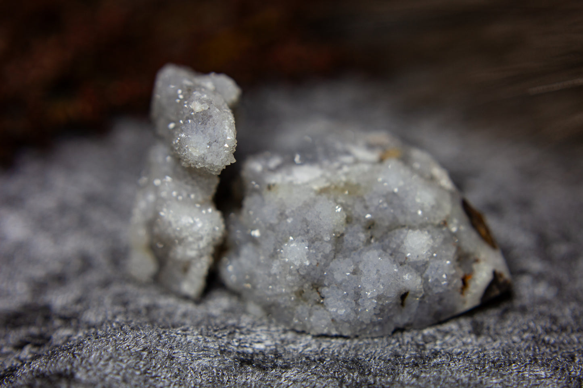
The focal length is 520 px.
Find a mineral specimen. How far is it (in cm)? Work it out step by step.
Pixel: (307, 219)
Edge pixels: (147, 167), (508, 283)
Size in the image = sqrt((508 - 147)^2 + (283 - 167)^2) = 379 px
Real size: about 7.2 cm
Depth = focal length * real size / size in the image = 520 * 7.2 / 379 = 9.9 cm
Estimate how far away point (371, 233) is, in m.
0.10
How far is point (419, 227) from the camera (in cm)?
9.7
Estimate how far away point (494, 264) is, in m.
0.10
